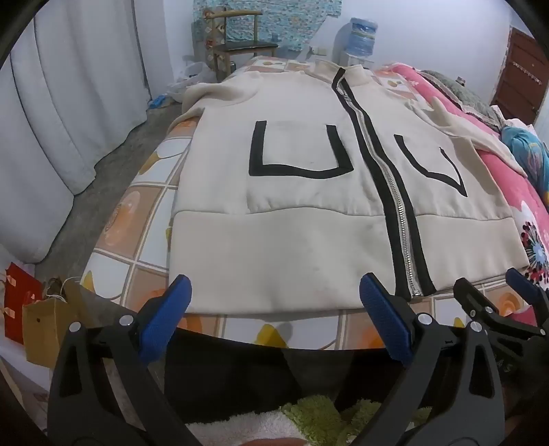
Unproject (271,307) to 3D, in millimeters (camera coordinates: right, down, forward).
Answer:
(-4, 69, 154)

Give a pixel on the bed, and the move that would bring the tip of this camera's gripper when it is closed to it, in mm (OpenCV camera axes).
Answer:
(137, 213), offset (-159, -41, 74)

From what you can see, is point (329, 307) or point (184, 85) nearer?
point (329, 307)

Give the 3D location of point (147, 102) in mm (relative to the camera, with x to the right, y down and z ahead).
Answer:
(-1113, -1005, 1356)

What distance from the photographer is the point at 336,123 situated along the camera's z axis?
30.7 centimetres

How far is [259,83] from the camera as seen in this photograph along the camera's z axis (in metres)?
0.39

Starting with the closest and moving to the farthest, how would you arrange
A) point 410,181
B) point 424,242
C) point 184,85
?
point 424,242, point 410,181, point 184,85

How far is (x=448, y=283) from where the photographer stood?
160 mm

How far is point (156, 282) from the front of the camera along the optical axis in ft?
0.55

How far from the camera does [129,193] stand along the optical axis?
0.22 meters

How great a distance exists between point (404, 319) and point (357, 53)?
7.053 ft

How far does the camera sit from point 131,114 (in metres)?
1.14

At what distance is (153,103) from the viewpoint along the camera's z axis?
134.4 centimetres

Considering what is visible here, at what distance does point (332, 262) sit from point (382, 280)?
5.0 cm

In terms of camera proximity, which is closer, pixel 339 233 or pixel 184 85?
pixel 339 233

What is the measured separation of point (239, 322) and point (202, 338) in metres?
0.04

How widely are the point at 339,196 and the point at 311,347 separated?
15.0 cm

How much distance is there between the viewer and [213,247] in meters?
0.18
